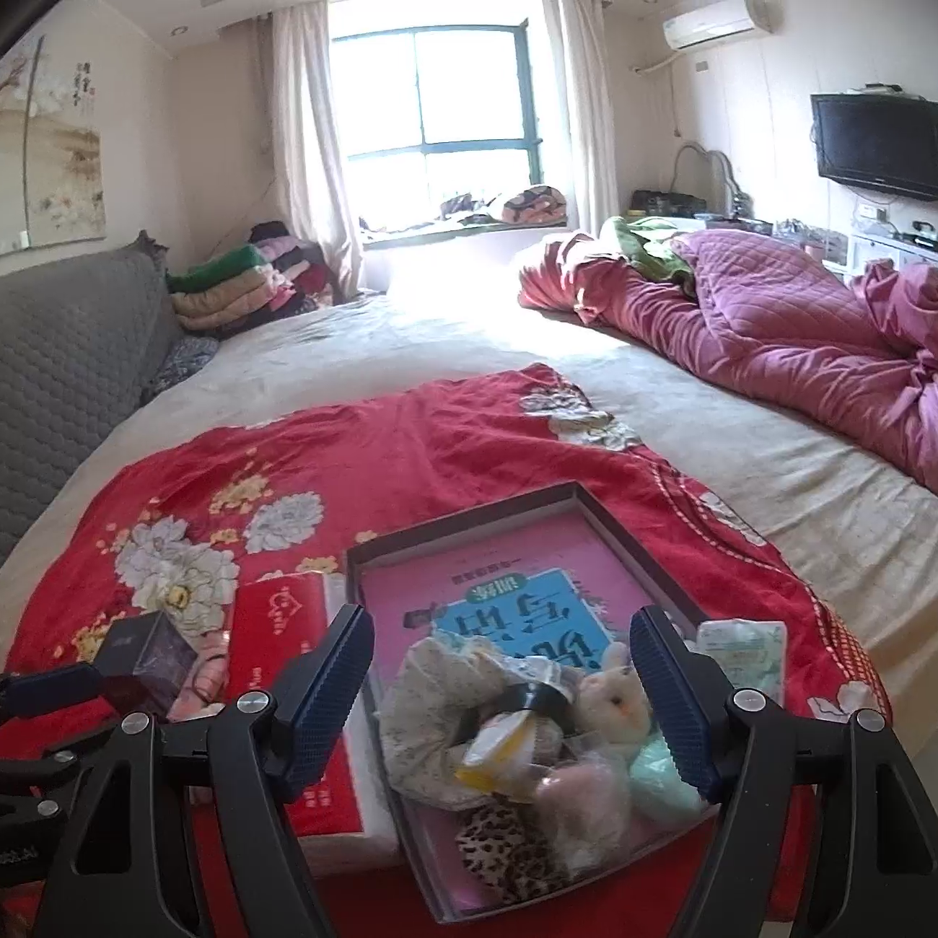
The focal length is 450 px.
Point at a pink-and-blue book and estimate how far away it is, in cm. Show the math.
Location: (507, 614)
Endpoints: (463, 598), (605, 626)
Size in pixels = √((605 − 463)² + (626 − 598)²) = 145 px
True size ≈ 11.3 cm
Depth = focal length × true size ÷ size in pixels = 450 × 11.3 ÷ 145 = 35.1 cm
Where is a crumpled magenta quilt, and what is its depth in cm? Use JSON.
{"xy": [802, 361], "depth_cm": 53.9}
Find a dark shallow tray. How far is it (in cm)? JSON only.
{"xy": [590, 506], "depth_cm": 40.4}
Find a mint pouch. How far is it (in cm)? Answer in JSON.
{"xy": [662, 776], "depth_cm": 17.7}
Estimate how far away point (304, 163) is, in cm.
186.6
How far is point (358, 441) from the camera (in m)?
0.601
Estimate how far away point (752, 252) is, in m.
0.797
